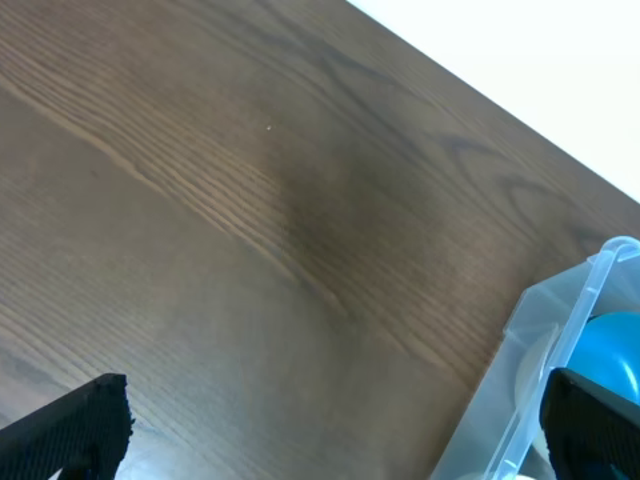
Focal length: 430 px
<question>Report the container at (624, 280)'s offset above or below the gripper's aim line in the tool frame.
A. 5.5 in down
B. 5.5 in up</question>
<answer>A</answer>
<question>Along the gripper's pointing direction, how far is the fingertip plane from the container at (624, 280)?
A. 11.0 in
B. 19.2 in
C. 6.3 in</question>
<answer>A</answer>
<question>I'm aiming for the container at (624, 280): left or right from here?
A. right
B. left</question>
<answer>A</answer>
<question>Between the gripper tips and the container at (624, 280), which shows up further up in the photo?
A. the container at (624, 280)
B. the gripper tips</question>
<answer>A</answer>
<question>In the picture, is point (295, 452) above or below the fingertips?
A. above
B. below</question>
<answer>B</answer>
